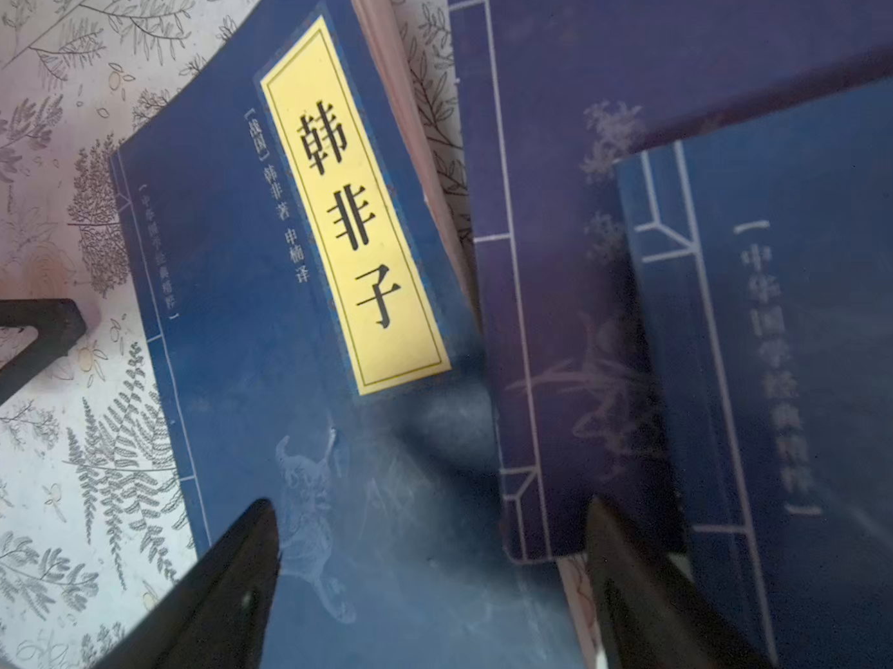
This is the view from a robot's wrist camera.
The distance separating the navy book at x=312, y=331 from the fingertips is 0.06 m.
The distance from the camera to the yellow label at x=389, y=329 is 0.11 m.
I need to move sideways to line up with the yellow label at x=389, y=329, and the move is 0.01 m left.
